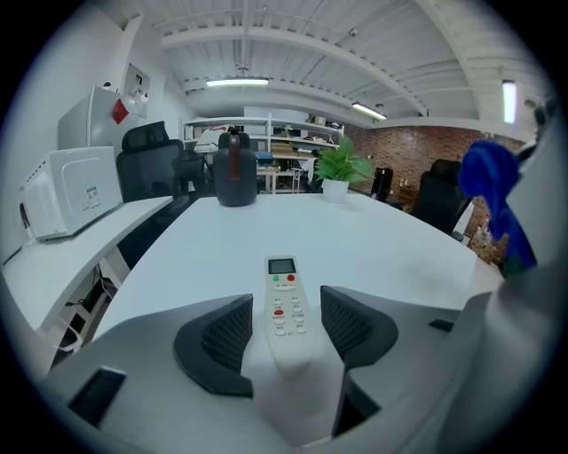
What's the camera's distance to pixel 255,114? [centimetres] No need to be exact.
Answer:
Roughly 410 cm.
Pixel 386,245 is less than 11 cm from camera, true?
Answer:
No.
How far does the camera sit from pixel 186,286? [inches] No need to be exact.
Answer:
Roughly 5 in from the viewpoint.
